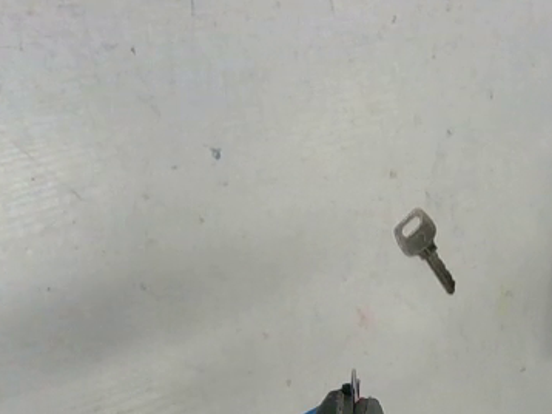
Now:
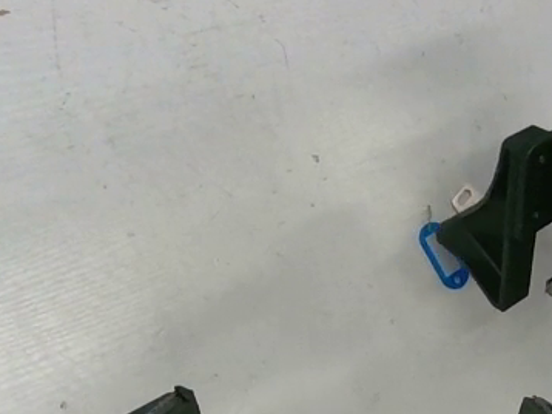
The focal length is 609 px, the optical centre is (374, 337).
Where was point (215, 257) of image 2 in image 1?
[44, 285]
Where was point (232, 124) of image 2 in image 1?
[93, 90]
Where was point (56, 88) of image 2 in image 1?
out of view
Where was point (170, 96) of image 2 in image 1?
out of view
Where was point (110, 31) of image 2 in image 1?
out of view
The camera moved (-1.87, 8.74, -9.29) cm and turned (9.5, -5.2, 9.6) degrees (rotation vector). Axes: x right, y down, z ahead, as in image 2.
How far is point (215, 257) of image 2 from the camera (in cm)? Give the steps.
Same point in image 1: (44, 285)
Lens distortion: small
Without the rotation = (44, 285) rotated by (-9.5, 5.2, -9.6) degrees = (115, 435)
Shift in y = 435 - 257 = 178 px
Pixels from centre = 435 - 337 = 98 px
Depth = (focal length × move down - pixels from centre × move ahead) / shift = (609 × 8.74 - 98 × (-9.29)) / 178 = (5322.66 - (-910.42)) / 178 = 6233.08 / 178 = 35.0 cm
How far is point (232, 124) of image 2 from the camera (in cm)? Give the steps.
Same point in image 1: (93, 90)
Lens distortion: small
Without the rotation = (93, 90) rotated by (-9.5, 5.2, -9.6) degrees = (142, 249)
Shift in y = 249 - 124 = 125 px
Pixels from centre = 249 - 337 = -88 px
Depth = (focal length × move down - pixels from centre × move ahead) / shift = (609 × 8.74 - (-88) × (-9.29)) / 125 = (5322.66 - 817.52) / 125 = 4505.14 / 125 = 36.0 cm
